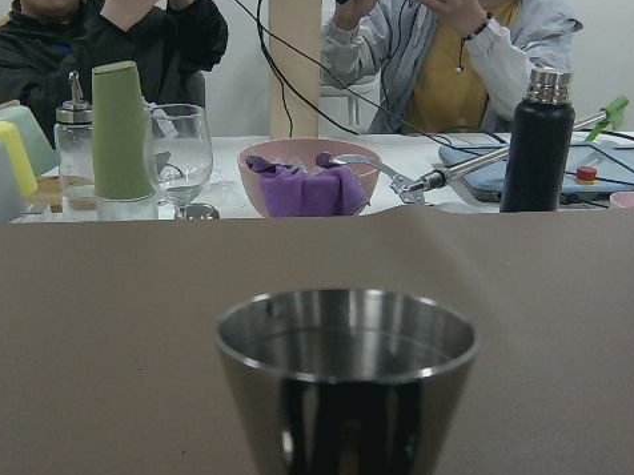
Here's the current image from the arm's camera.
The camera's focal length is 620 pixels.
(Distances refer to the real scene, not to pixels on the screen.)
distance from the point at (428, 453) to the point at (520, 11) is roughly 144 cm
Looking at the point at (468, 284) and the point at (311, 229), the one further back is the point at (311, 229).
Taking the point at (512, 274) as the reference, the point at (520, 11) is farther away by 89 cm.
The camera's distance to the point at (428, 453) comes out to 16 cm.
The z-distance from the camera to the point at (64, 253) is 53 cm.
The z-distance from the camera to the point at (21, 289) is 47 cm.
